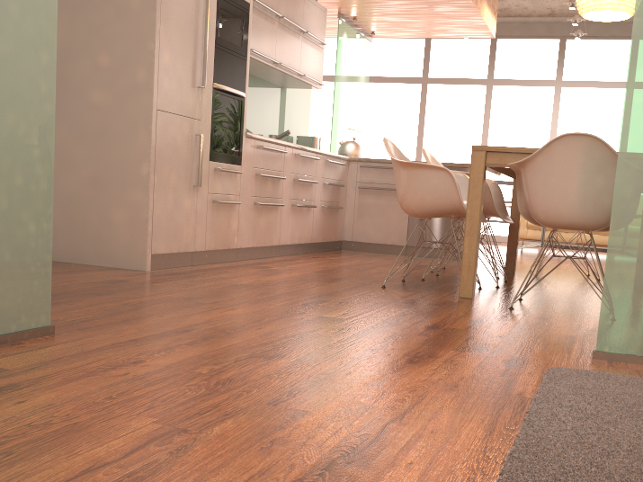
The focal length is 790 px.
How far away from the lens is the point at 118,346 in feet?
7.63

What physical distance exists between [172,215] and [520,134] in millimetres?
8543

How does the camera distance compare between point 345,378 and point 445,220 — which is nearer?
point 345,378

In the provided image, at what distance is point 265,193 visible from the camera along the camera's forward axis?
598 centimetres

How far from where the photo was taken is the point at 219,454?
1.41 metres

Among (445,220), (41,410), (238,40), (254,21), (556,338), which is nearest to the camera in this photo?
(41,410)

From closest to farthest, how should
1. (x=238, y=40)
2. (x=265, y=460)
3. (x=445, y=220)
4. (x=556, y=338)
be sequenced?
(x=265, y=460), (x=556, y=338), (x=238, y=40), (x=445, y=220)

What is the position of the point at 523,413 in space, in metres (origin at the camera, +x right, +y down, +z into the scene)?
(0.48, 0.41, 1.85)

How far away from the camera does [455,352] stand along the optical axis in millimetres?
2603

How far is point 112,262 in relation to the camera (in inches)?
181

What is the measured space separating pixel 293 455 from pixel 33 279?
126 cm

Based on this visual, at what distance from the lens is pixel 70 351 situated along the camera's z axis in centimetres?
222

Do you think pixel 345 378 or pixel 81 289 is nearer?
pixel 345 378

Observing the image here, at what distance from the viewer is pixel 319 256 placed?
6.65 meters

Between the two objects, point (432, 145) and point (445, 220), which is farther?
point (432, 145)

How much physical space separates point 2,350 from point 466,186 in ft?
10.7

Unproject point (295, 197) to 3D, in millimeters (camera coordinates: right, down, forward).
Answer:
(-211, -351, 6538)

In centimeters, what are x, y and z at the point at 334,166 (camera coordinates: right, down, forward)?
(13, -68, 740)

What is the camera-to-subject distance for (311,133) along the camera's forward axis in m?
13.3

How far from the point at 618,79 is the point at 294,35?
6.51 meters

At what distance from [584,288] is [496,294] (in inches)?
44.6

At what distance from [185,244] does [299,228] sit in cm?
188

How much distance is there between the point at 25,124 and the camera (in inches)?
90.6
